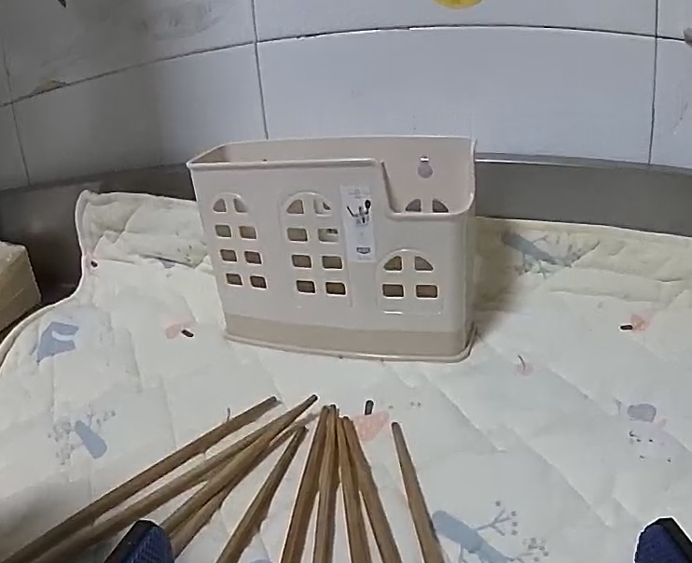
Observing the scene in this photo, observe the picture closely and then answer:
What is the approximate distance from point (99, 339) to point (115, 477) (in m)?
0.180

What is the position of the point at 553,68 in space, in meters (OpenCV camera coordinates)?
(0.159, -0.174, 0.414)

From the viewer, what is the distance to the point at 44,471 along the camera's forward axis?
324 millimetres

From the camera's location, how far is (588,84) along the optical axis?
409mm

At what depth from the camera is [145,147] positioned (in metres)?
0.555

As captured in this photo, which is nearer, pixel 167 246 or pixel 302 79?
pixel 302 79

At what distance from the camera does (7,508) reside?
0.967 ft

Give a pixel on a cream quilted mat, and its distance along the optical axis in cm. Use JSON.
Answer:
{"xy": [588, 402], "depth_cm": 33.0}

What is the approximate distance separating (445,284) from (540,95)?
187 millimetres

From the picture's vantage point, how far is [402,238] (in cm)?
35.8

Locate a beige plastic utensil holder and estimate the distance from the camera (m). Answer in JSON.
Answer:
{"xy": [339, 253], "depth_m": 0.375}

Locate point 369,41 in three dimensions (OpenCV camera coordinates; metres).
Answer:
(0.016, -0.200, 0.449)

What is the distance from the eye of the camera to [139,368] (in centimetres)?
42.4

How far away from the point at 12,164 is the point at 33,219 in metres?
0.085

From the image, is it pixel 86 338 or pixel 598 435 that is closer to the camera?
pixel 598 435

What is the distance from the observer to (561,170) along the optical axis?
0.424 m

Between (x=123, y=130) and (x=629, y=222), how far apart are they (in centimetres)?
48.7

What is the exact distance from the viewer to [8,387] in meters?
0.414

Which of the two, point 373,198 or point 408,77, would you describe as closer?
point 373,198
